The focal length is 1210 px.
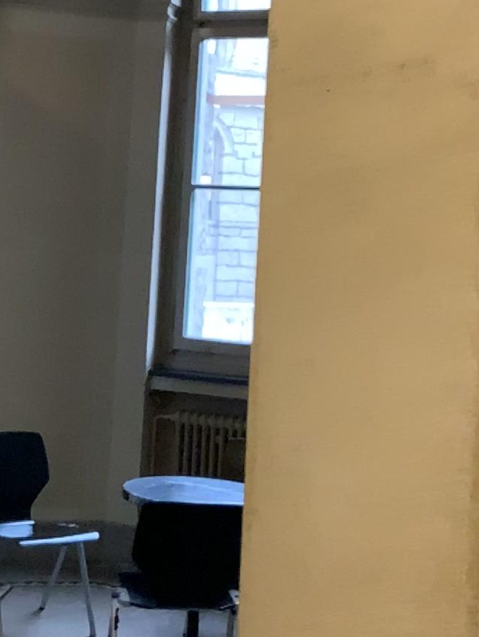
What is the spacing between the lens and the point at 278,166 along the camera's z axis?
8.77ft

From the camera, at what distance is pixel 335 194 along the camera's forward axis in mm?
2618

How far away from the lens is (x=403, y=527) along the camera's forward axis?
8.31ft

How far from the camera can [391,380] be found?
2.54 metres

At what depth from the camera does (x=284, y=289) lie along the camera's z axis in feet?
8.78

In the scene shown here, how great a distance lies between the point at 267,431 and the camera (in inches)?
106

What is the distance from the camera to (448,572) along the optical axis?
247cm

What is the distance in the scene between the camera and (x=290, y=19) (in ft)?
8.75
